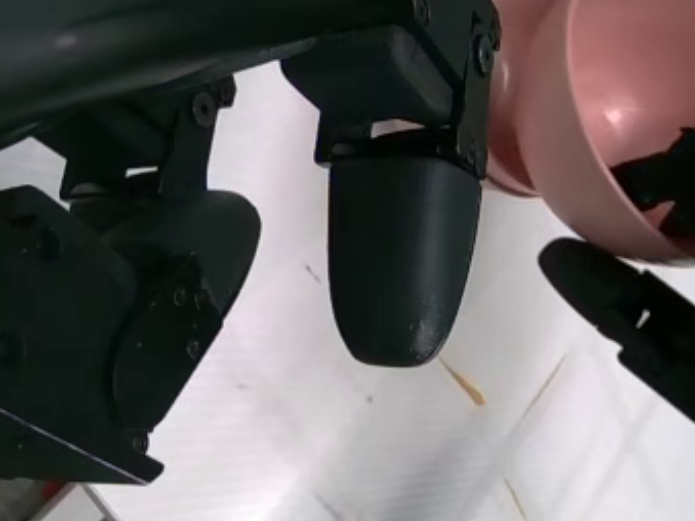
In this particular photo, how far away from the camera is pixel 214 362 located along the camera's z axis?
0.305 meters

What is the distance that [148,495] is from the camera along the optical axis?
0.950 feet

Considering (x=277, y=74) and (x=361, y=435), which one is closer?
(x=277, y=74)

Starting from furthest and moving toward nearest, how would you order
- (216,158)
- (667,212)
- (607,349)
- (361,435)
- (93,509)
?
(93,509), (607,349), (361,435), (216,158), (667,212)

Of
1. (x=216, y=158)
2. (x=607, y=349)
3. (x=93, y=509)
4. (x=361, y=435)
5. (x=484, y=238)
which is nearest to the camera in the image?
(x=216, y=158)

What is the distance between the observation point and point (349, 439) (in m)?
0.352

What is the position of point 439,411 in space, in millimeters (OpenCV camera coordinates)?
(44, 72, 390)

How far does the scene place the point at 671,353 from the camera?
10.82 inches

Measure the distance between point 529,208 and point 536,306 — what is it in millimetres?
54

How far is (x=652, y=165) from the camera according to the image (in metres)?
0.254

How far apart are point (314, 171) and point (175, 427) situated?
0.372 feet

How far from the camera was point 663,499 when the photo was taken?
0.545m

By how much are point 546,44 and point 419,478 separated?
8.31 inches

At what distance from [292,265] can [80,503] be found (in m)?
0.764

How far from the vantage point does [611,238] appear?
10.55 inches

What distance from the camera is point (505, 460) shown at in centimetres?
42.7

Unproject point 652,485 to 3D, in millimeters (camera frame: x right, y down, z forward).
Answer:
(201, 148, 533)

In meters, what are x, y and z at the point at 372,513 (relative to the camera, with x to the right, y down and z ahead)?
(0.011, 0.111, 0.363)

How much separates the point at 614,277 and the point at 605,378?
0.231 m

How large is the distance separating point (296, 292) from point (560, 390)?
20.0cm

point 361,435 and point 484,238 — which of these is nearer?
point 361,435

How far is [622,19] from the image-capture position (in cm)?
31.3
